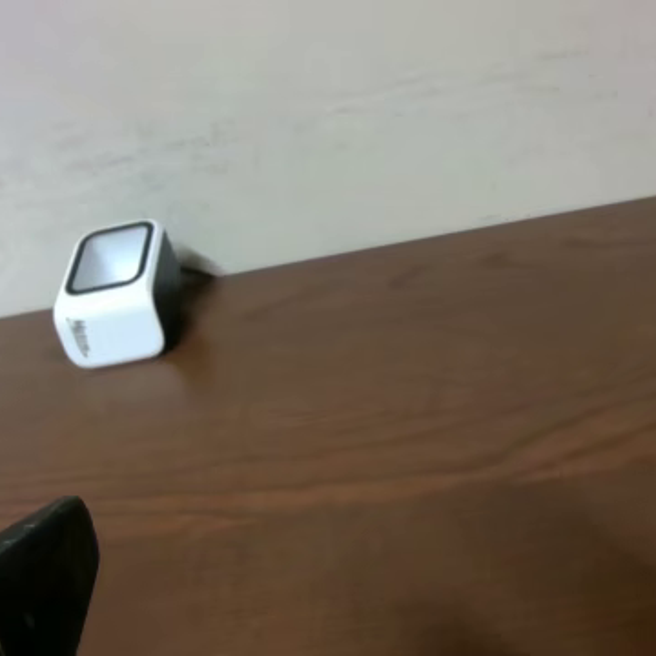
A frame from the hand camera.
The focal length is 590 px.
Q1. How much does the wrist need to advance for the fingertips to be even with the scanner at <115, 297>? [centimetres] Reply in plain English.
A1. About 37.0 cm.

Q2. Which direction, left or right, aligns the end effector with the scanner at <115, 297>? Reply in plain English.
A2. Left, as far as I can tell.

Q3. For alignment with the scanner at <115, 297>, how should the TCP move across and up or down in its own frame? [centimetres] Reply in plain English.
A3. The gripper should go 21.6 cm left and 10.7 cm down.

